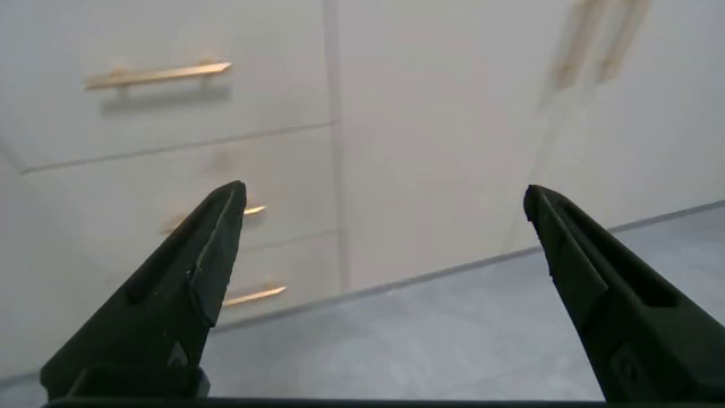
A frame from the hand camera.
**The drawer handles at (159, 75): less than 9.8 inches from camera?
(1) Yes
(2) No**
(2)

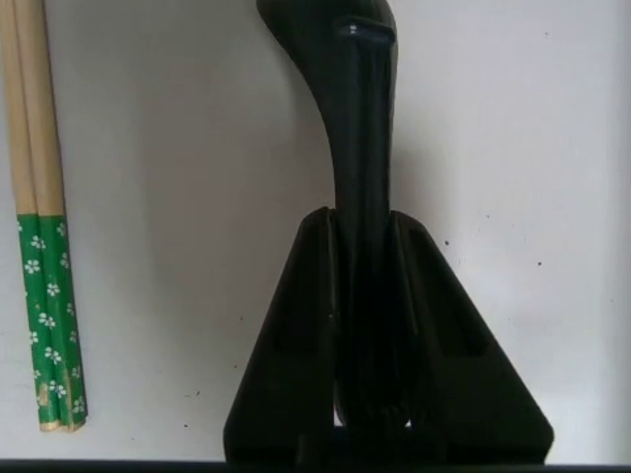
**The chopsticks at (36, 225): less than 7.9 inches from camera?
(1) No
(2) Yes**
(2)

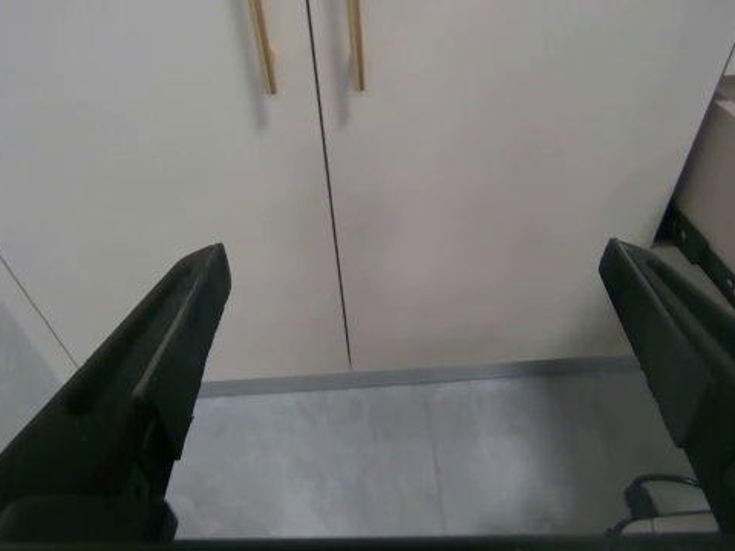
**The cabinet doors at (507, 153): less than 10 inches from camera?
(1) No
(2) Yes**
(1)

